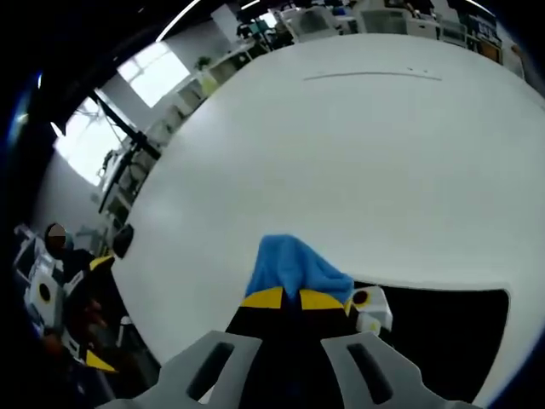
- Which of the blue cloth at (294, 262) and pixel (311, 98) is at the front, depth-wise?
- the blue cloth at (294, 262)
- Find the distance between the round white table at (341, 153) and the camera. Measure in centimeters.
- roughly 18.0 centimeters
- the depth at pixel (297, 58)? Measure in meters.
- roughly 0.452 meters
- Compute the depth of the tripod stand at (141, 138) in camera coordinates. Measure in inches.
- roughly 22.7 inches
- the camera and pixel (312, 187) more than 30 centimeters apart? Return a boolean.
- false
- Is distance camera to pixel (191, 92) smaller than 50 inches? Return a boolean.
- false
